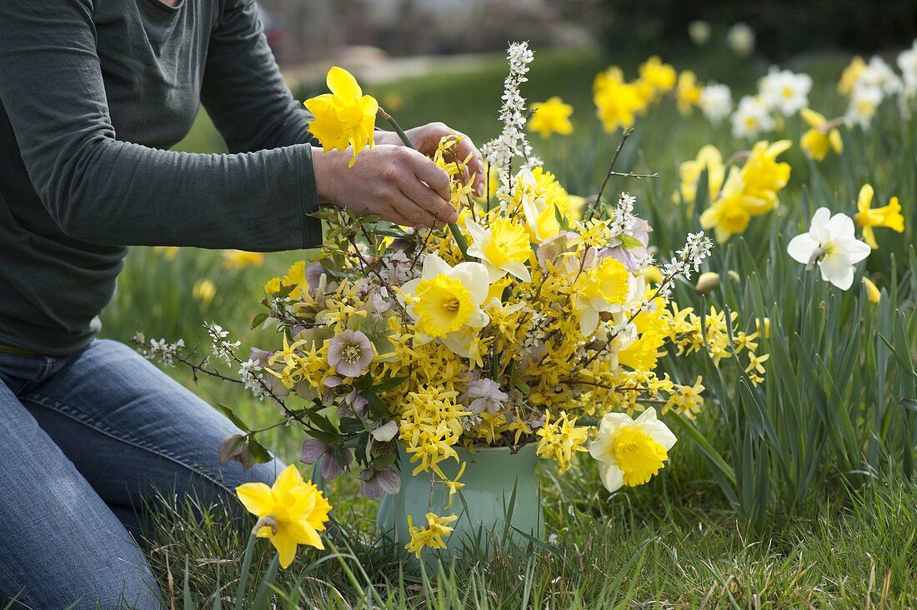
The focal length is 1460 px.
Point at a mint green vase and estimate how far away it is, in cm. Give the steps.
Location: (473, 504)
Opposite edges: (378, 513), (538, 492)
Size in the image = √((538 − 378)² + (513 − 492)²) = 161 px
Real size ≈ 14.8 cm
Depth = focal length × real size / size in the image = 1460 × 14.8 / 161 = 134.2 cm
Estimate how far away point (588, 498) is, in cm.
156.8
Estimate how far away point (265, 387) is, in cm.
131.1
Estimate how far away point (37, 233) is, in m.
1.45
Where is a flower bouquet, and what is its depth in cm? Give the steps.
Location: (476, 337)
Opposite edges: (223, 360), (733, 318)
Size in the image = √((733 − 223)² + (360 − 318)²) = 512 px
Real size ≈ 44.9 cm
Depth = focal length × real size / size in the image = 1460 × 44.9 / 512 = 128.0 cm
